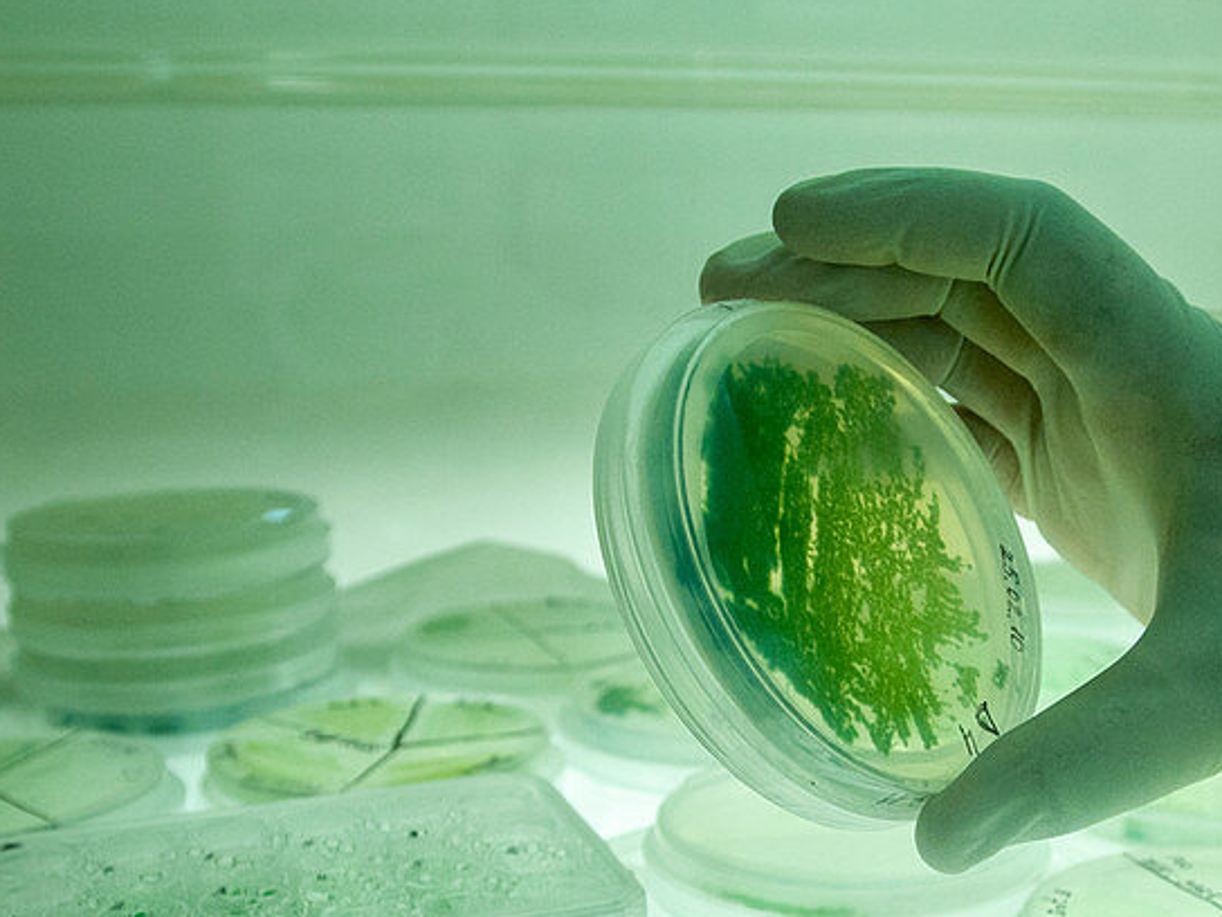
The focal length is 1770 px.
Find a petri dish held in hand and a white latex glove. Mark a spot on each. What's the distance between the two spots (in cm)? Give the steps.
Petri dish held in hand: pixel (816, 560), depth ≈ 28.9 cm
White latex glove: pixel (1220, 527), depth ≈ 30.6 cm
Offset in the image plane ≈ 7.1 cm
Depth offset = 30.6 - 28.9 = 1.7 cm
Straight-line distance = sqrt(offset in the image plane^2 + depth offset^2) = sqrt(7.1^2 + 1.7^2) = 7.3 cm
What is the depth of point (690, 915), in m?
0.364
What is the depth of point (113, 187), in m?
0.456
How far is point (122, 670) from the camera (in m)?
0.457
